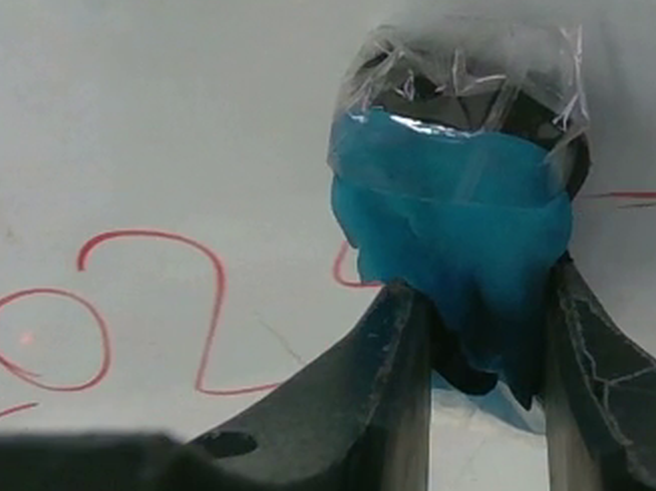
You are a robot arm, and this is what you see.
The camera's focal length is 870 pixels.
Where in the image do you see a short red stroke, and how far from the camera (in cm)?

(650,195), 14 centimeters

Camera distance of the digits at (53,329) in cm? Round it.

About 23 centimeters

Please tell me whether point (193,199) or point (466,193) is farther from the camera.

Point (193,199)

